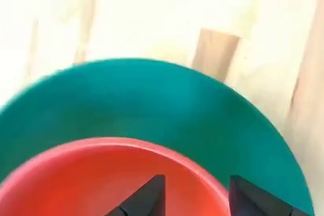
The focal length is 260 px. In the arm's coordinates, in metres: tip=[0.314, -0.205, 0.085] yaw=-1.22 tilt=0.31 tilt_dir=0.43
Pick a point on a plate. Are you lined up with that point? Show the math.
Plate: pixel (122, 94)
Spot straight below the gripper: (195, 163)
Gap right in the picture ≈ -0.053 m
Gap up in the picture ≈ 0.052 m
Picture right, in the arm's axes = (cos(yaw), sin(yaw)) = (cos(-1.22), sin(-1.22)) = (0.344, -0.939)
Picture up, in the arm's axes = (-sin(yaw), cos(yaw)) = (0.939, 0.344)
Move = gap right × picture right + gap up × picture up = -0.053 × (0.344, -0.939) + 0.052 × (0.939, 0.344) = (0.031, 0.068) m
Goal = tip + move = (0.314, -0.205) + (0.031, 0.068) = (0.345, -0.137) m
Length of the move = √(0.031² + 0.068²) = 0.075 m
Lined up (within 0.02 m)? 0.075 ≥ 0.02, so no
